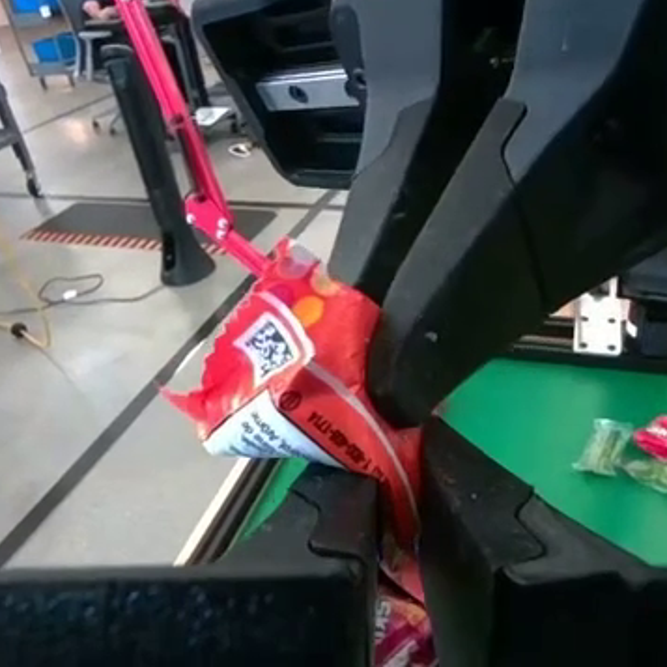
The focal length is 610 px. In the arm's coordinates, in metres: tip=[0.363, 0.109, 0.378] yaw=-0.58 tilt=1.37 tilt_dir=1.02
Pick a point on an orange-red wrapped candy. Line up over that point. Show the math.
Orange-red wrapped candy: pixel (279, 378)
Where the gripper would land: (395, 441)
Error right in the picture ≈ -0.015 m
Error up in the picture ≈ -0.012 m (measured in the arm's xy plane; from this camera angle, the point appears above the landing spot)
Picture right, in the arm's axes = (cos(yaw), sin(yaw)) = (cos(-0.58), sin(-0.58)) = (0.836, -0.548)
Picture up, in the arm's axes = (-sin(yaw), cos(yaw)) = (0.548, 0.836)
Move = error right * picture right + error up * picture up = -0.015 * (0.836, -0.548) + (-0.012) * (0.548, 0.836) = (-0.019, -0.002) m
Target = tip + move = (0.363, 0.109) + (-0.019, -0.002) = (0.344, 0.107) m
Distance to move = sqrt((-0.019)^2 + (-0.002)^2) = 0.019 m
Lined up before the move (within 0.02 m)? 0.019 < 0.02, so yes
